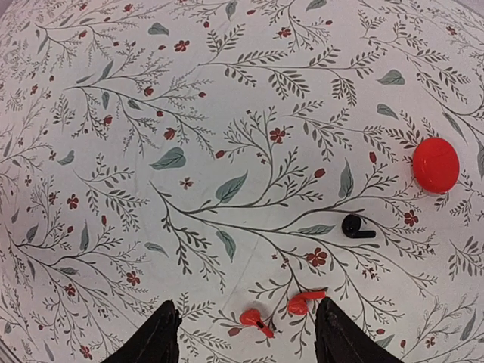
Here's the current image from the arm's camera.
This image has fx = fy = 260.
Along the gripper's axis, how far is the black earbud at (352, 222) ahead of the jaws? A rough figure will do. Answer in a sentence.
The forward offset of the black earbud at (352, 222) from the gripper's fingertips along the tool axis is 10 cm.
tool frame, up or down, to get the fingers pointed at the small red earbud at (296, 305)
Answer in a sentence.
In the gripper's own frame, pointing straight at the small red earbud at (296, 305) requires the gripper to move down.
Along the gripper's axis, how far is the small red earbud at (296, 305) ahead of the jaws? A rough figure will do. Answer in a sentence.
The forward offset of the small red earbud at (296, 305) from the gripper's fingertips along the tool axis is 6 cm.
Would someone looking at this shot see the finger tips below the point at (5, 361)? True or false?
False.
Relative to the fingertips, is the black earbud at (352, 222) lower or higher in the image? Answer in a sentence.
In the image, the black earbud at (352, 222) appears higher than the fingertips.
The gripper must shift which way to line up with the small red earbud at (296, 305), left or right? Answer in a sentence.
Relative to the gripper, the small red earbud at (296, 305) is on the right.
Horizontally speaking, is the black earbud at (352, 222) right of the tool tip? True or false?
true
